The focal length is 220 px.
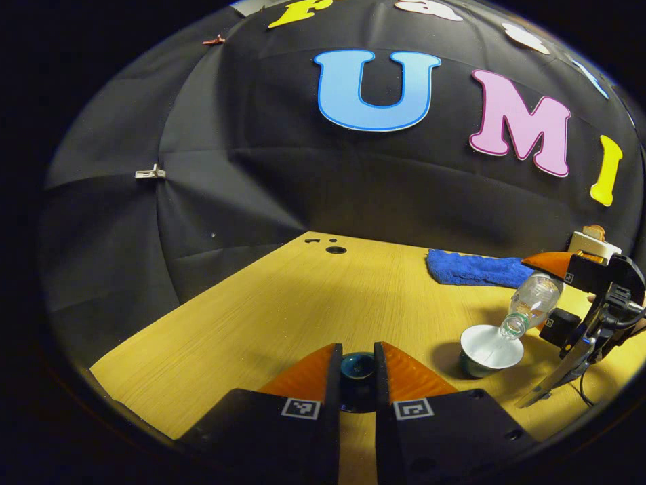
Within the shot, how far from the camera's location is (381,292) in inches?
14.34

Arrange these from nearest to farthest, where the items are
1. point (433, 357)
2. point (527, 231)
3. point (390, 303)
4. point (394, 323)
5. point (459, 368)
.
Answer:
1. point (459, 368)
2. point (433, 357)
3. point (394, 323)
4. point (390, 303)
5. point (527, 231)

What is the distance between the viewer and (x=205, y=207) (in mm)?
611

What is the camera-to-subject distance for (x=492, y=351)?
0.14 metres

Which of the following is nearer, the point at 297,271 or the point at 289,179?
the point at 297,271

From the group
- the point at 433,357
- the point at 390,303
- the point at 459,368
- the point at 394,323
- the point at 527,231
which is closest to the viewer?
the point at 459,368

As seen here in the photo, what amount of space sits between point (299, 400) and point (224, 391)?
6.06 inches

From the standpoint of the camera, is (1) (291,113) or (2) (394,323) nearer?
(2) (394,323)

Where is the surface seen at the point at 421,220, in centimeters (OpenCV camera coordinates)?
(27.0, -7.0, 54.9)

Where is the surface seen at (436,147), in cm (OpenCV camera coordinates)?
(27.1, -27.1, 43.4)

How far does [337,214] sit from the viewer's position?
25.00 inches

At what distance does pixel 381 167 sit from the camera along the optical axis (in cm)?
51.4

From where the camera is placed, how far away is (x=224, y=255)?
69.4 centimetres

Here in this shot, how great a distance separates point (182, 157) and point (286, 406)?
2.410ft

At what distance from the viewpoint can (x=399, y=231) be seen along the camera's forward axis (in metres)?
0.59

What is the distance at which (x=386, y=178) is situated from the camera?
0.53 meters

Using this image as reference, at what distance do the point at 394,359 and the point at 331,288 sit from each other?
27.3cm

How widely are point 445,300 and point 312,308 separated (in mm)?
229

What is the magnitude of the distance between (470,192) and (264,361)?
1.948ft

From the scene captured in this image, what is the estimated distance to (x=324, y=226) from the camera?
67.3 centimetres

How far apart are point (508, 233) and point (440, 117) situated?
0.41 metres

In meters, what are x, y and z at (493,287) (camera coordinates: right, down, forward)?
(0.360, 0.109, 0.350)

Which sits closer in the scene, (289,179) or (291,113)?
(291,113)
